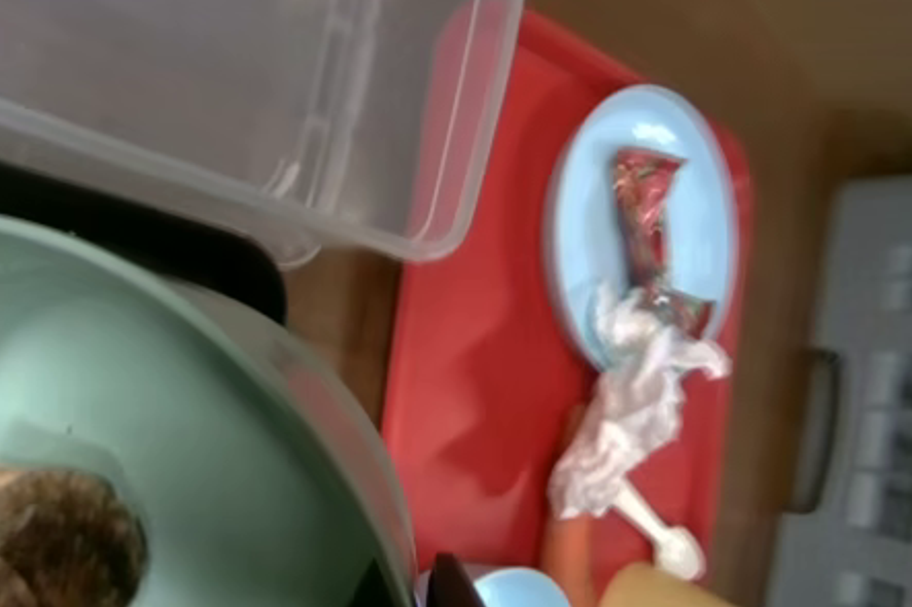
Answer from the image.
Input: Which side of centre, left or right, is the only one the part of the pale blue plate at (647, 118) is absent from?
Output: left
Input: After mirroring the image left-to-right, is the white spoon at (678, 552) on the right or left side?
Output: left
